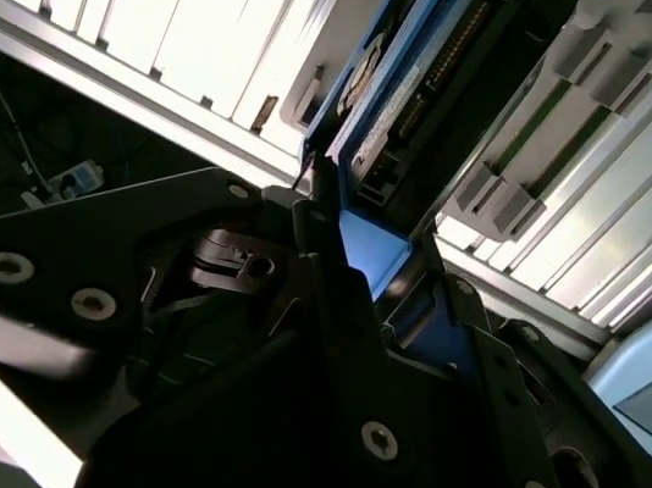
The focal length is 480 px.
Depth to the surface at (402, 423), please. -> 6.8 centimetres
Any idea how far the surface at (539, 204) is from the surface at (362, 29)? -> 17.6 centimetres
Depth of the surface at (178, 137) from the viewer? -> 36.0 centimetres
